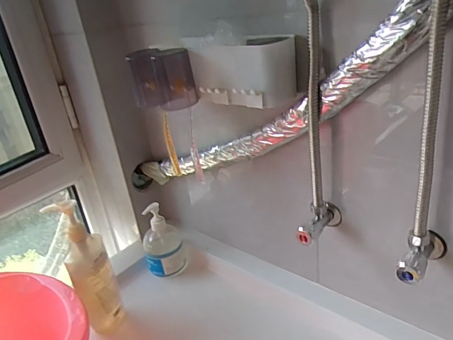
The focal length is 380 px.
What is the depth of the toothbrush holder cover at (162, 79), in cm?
59.9
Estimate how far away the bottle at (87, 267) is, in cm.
68.3
